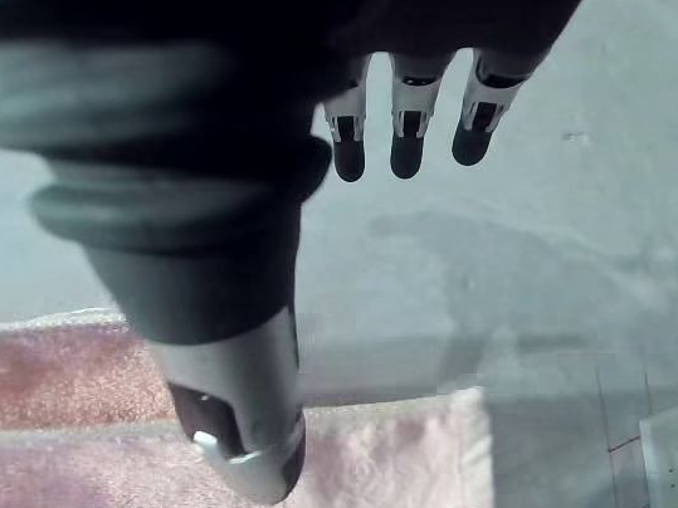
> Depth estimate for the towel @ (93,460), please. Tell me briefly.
Estimated at 16.3 cm.
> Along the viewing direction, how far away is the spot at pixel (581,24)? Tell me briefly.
I'd estimate 37.5 cm.
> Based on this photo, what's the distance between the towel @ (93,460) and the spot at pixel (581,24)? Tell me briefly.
My estimate is 51.2 cm.
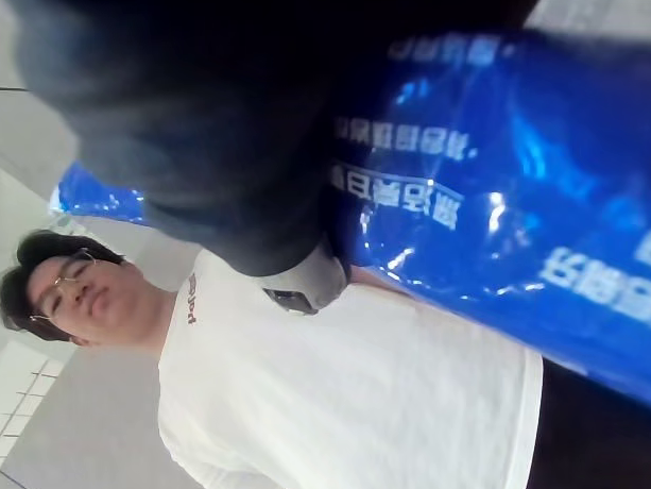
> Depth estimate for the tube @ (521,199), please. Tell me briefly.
Estimated at 5.4 cm.
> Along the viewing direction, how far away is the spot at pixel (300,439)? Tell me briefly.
I'd estimate 40.0 cm.
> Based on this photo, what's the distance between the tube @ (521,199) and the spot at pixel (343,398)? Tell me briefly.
My estimate is 38.9 cm.
